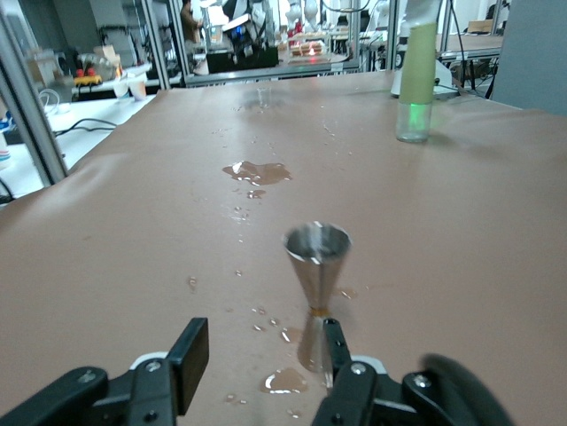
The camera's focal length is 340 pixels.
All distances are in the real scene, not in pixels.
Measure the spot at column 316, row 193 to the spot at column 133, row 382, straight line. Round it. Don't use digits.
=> Forty-nine centimetres.
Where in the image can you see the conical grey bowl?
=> column 316, row 257
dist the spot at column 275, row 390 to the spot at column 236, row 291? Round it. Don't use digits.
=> Thirteen centimetres.
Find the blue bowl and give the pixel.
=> Not in the image.
